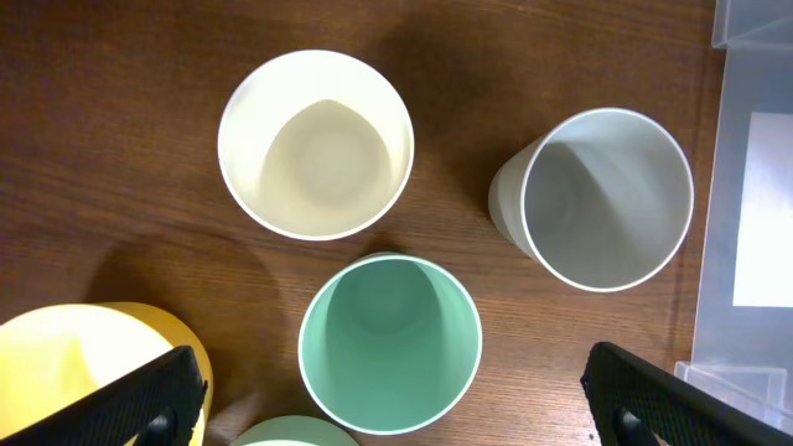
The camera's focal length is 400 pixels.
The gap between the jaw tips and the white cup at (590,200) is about 18.8 centimeters.
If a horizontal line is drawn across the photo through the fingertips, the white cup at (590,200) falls above it.
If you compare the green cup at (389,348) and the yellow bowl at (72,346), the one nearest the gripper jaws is the green cup.
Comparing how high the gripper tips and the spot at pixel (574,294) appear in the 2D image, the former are lower.
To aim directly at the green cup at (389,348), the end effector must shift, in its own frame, down.
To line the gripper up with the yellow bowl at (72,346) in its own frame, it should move 19.5 centimeters to the left and 9.9 centimeters down.
